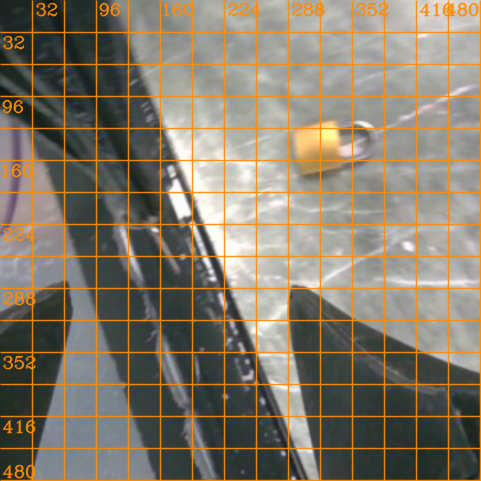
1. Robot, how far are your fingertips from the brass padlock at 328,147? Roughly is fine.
around 215 mm
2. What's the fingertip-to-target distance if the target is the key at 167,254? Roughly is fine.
around 224 mm
